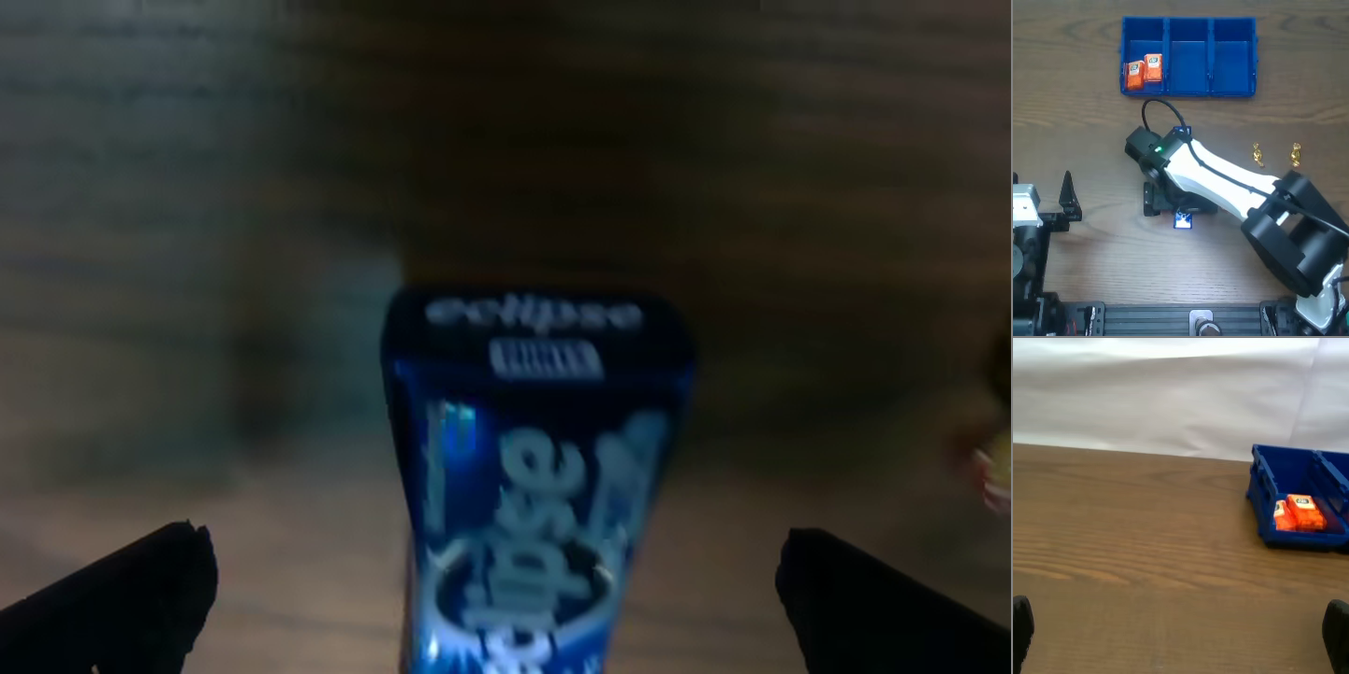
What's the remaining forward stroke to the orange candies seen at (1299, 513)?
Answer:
294 millimetres
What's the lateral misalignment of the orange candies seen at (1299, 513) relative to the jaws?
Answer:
Right by 150 millimetres
